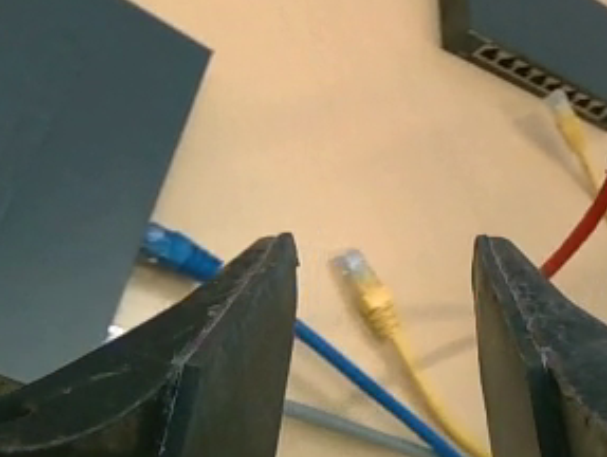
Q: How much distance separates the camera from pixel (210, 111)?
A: about 0.373 metres
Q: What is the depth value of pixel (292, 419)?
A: about 0.336 metres
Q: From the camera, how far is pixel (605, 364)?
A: about 0.084 metres
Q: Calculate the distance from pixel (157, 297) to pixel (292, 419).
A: about 0.072 metres
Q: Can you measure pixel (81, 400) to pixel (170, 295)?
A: about 0.248 metres
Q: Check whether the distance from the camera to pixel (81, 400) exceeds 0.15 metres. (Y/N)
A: N
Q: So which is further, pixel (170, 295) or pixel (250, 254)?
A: pixel (170, 295)
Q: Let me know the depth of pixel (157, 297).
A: about 0.324 metres
